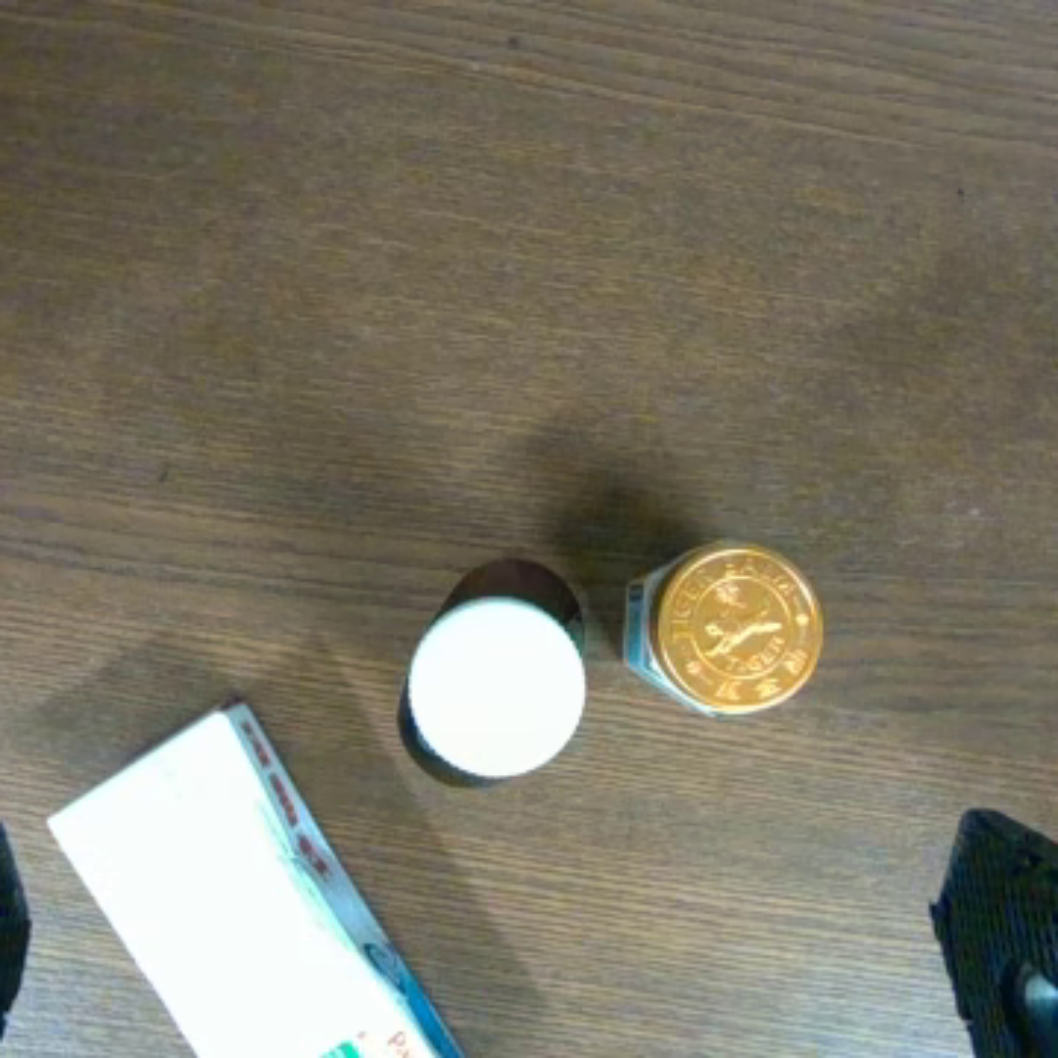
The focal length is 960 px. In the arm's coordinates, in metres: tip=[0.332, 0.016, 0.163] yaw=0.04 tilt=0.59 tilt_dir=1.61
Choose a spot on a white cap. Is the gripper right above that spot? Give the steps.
White cap: pixel (498, 671)
Going straight down, the gripper lands at: (485, 782)
Gap right in the image ≈ 0.002 m
Gap up in the image ≈ 0.019 m
Image right, in the arm's axes = (cos(yaw), sin(yaw)) = (cos(0.04), sin(0.04)) = (0.999, 0.040)
Image up, in the arm's axes = (-sin(yaw), cos(yaw)) = (-0.040, 0.999)
Move = gap right × image right + gap up × image up = 0.002 × (0.999, 0.040) + 0.019 × (-0.040, 0.999) = (0.001, 0.019) m
Target = tip + move = (0.332, 0.016) + (0.001, 0.019) = (0.333, 0.035) m
Distance to move = √(0.001² + 0.019²) = 0.019 m
Lined up (within 0.02 m)? 0.019 < 0.02, so yes
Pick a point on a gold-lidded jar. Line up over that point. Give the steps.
Gold-lidded jar: pixel (727, 630)
Going straight down, the gripper lands at: (485, 782)
Gap right in the image ≈ 0.055 m
Gap up in the image ≈ 0.028 m
Image right, in the arm's axes = (cos(yaw), sin(yaw)) = (cos(0.04), sin(0.04)) = (0.999, 0.040)
Image up, in the arm's axes = (-sin(yaw), cos(yaw)) = (-0.040, 0.999)
Move = gap right × image right + gap up × image up = 0.055 × (0.999, 0.040) + 0.028 × (-0.040, 0.999) = (0.054, 0.030) m
Target = tip + move = (0.332, 0.016) + (0.054, 0.030) = (0.386, 0.046) m
Distance to move = √(0.054² + 0.030²) = 0.062 m
Lined up before moving (within 0.02 m)? 0.062 ≥ 0.02, so no
